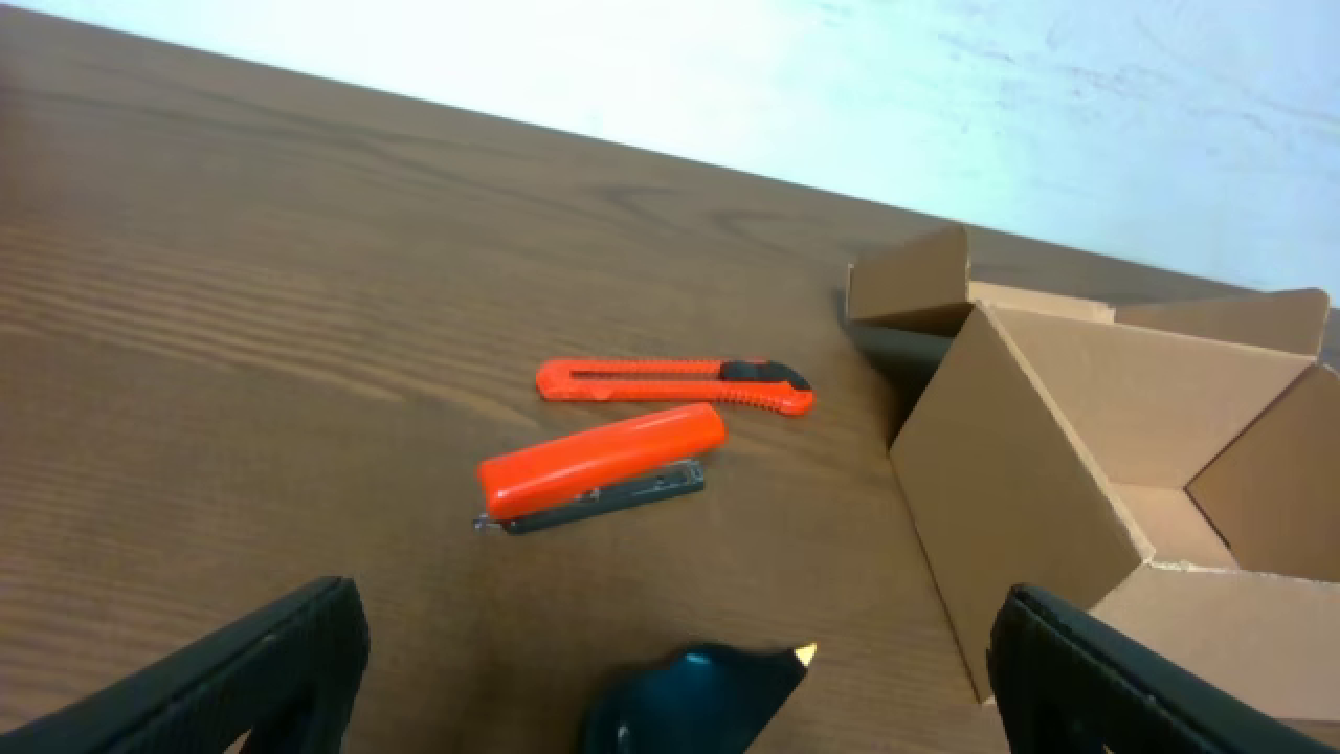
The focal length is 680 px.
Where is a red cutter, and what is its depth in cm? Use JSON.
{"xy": [756, 384], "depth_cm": 36.1}
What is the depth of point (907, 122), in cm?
56.9
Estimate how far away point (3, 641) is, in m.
0.21
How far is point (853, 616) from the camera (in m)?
0.28
